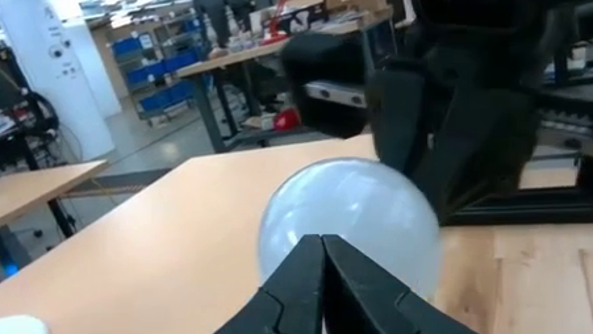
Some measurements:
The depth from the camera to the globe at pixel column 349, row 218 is 0.13 m.
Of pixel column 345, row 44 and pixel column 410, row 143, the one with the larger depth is pixel column 345, row 44.
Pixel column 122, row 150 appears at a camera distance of 5.25 m.
